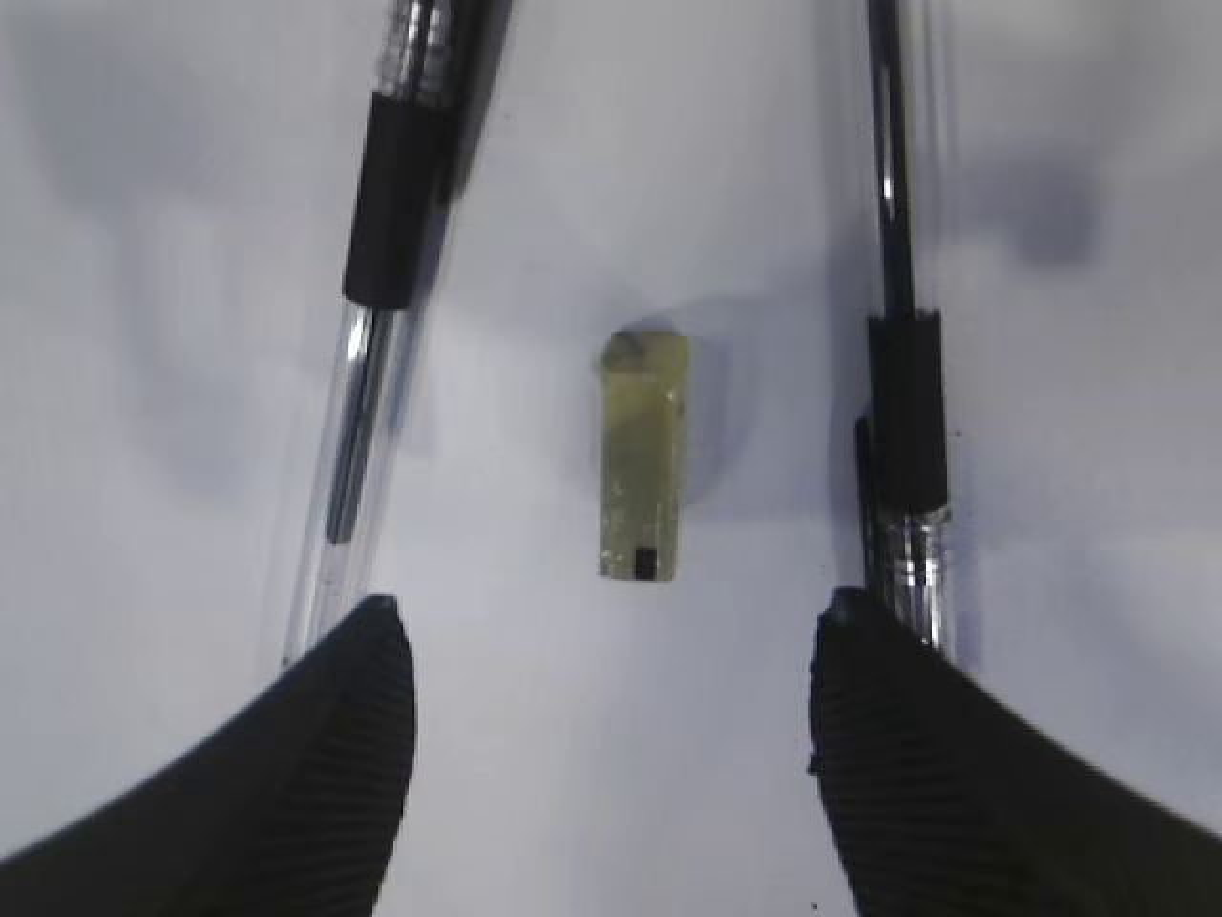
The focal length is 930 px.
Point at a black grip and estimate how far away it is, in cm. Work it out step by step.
Pixel: (905, 344)
Edge pixels: (903, 318), (913, 515)
Apparent size = √((913 - 903)² + (515 - 318)²) = 197 px
Physical size ≈ 3.0 cm
Distance from the camera = focal length × physical size / apparent size = 930 × 3.0 / 197 = 14.2 cm
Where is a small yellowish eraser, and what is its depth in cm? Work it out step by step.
Pixel: (642, 362)
Edge pixels: (643, 580), (645, 333)
Apparent size = √((645 - 643)² + (580 - 333)²) = 247 px
Physical size ≈ 3.7 cm
Distance from the camera = focal length × physical size / apparent size = 930 × 3.7 / 247 = 13.9 cm
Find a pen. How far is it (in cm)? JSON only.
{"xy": [902, 438], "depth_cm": 14.0}
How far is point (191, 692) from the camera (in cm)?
18.1
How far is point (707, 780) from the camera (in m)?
0.175
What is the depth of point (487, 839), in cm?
18.6
